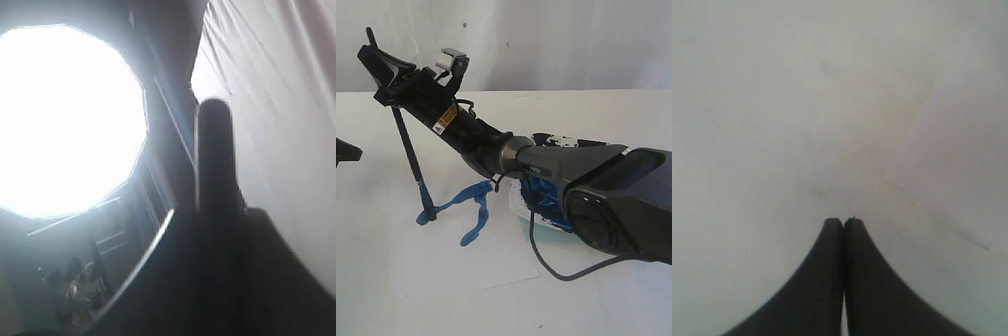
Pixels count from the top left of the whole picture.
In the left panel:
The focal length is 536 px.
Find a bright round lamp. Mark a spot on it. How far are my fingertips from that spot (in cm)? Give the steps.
Where the fingertips would meet: at (215, 257), depth ~ 12.0 cm
Bright round lamp: at (46, 120), depth ~ 253.4 cm
Ahead = object depth - fingertip depth = 253.4 - 12.0 = 241.4 cm
Right of the fingertips ~ -76.5 cm
Down from the fingertips ~ 3.3 cm
Total distance = sqrt(ahead**2 + right**2 + down**2) = sqrt(241.4**2 + (-76.5)**2 + 3.3**2) = 253.3 cm
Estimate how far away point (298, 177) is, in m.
1.425
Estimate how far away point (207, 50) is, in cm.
183.8
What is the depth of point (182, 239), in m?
0.101
